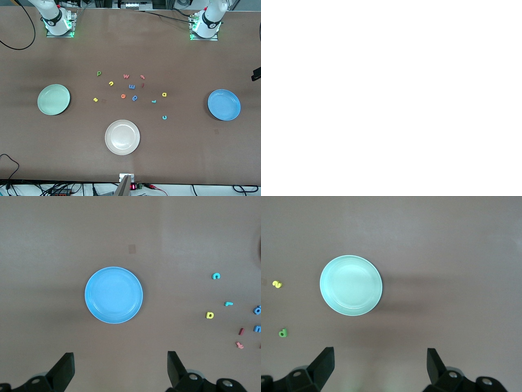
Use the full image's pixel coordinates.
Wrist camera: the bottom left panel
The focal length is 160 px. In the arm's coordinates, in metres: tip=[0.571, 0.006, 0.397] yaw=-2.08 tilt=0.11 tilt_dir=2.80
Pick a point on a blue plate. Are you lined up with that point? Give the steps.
Blue plate: pixel (114, 295)
Spot straight below the gripper: (126, 291)
Error right in the image ≈ -0.046 m
Error up in the image ≈ -0.013 m
Image right, in the arm's axes = (cos(yaw), sin(yaw)) = (cos(-2.08), sin(-2.08)) = (-0.487, -0.873)
Image up, in the arm's axes = (-sin(yaw), cos(yaw)) = (0.873, -0.487)
Move = error right · image right + error up · image up = -0.046 · (-0.487, -0.873) + (-0.013) · (0.873, -0.487) = (0.011, 0.046) m
Goal = tip + move = (0.571, 0.006) + (0.011, 0.046) = (0.582, 0.052) m
Distance to move = √(0.011² + 0.046²) = 0.047 m
Lined up (within 0.02 m)? 0.047 ≥ 0.02, so no
